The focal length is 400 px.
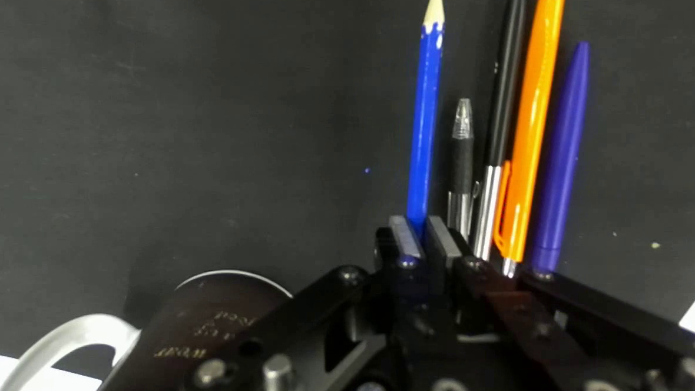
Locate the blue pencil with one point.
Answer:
(426, 118)

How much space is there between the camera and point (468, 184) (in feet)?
0.592

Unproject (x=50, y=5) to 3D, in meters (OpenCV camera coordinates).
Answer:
(-0.124, -0.080, 0.166)

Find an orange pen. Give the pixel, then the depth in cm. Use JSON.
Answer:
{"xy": [532, 130], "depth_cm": 17.0}

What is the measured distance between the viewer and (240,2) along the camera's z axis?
16.4 centimetres

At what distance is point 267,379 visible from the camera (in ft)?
0.270

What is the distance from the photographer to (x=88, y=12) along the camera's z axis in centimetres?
16.6

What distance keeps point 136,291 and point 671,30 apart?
27.4cm

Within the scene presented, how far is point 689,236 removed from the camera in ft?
0.638

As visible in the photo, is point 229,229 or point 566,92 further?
point 229,229

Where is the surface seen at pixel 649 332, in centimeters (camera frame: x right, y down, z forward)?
(7.1, 3.2, 9.7)

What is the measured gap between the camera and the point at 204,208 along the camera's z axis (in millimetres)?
196

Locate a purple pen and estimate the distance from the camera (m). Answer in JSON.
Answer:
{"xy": [564, 153], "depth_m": 0.174}

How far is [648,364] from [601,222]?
0.367ft

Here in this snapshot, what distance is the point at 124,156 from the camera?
18.7 cm

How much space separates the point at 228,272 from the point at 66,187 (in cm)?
8.9

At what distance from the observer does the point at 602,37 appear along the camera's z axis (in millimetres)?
165

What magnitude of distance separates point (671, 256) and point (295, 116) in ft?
0.626

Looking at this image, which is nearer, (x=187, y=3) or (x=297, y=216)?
(x=187, y=3)
